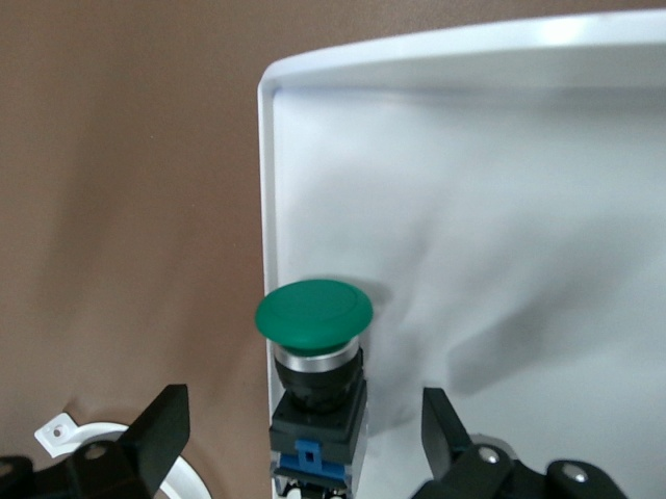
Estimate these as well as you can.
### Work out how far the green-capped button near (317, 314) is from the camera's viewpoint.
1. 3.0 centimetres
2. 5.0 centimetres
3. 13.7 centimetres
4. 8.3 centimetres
3.

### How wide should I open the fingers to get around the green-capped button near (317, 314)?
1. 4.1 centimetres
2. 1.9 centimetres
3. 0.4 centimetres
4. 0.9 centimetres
1.

